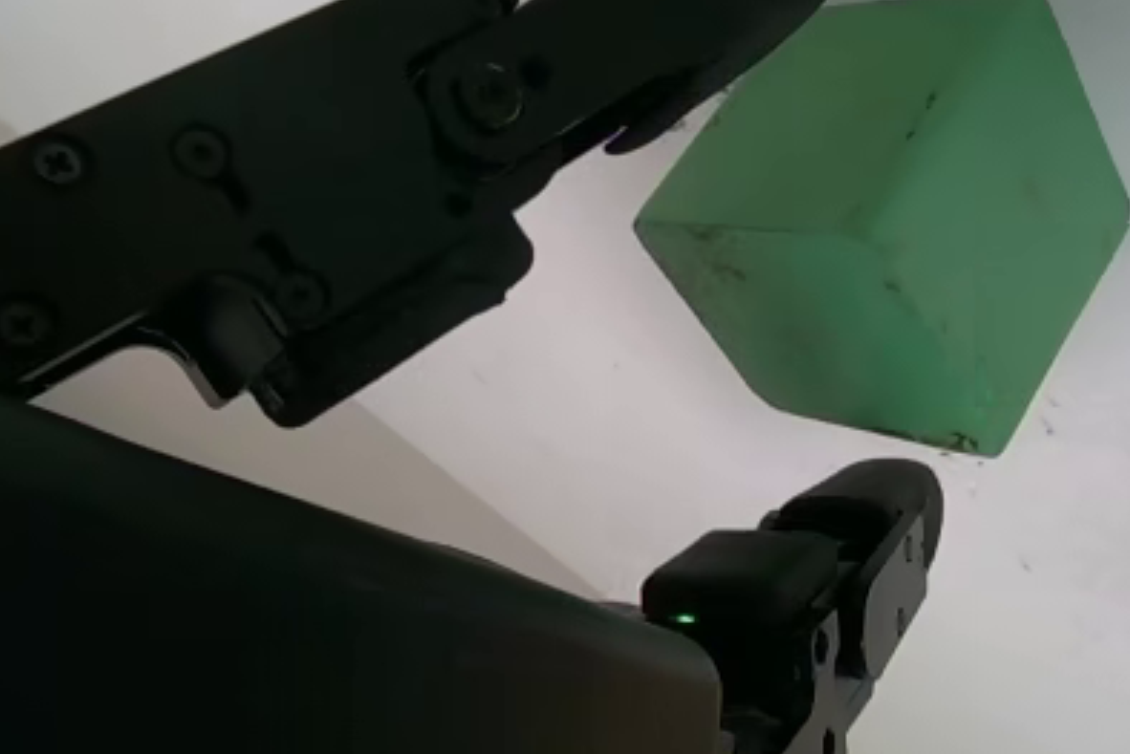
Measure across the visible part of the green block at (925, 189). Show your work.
Physical span ≈ 7.3 cm
Opposite edges: (769, 399), (1055, 18)
Span in pixels = √((1055 - 769)² + (399 - 18)²) = 476 px
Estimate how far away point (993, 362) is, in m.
0.158
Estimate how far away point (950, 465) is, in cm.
29.3
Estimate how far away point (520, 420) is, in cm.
51.7
